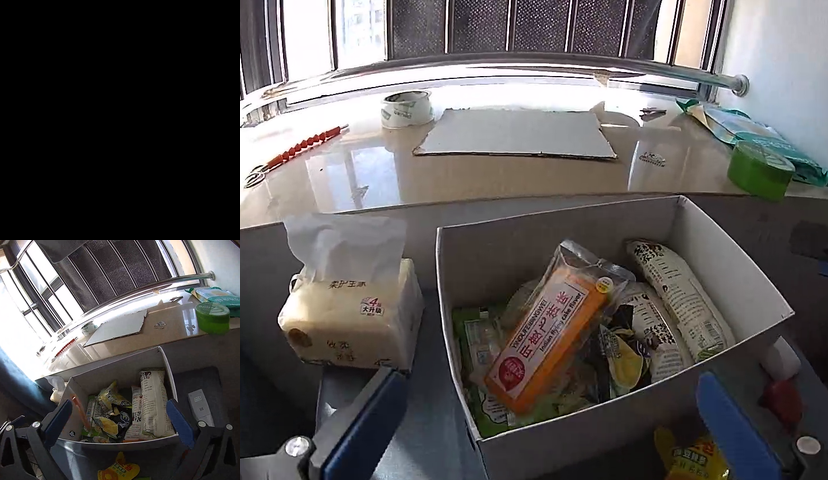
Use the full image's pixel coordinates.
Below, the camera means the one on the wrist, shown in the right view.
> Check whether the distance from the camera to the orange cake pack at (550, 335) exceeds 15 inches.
no
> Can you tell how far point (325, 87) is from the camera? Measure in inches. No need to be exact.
28 inches
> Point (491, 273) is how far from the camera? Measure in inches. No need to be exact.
14 inches
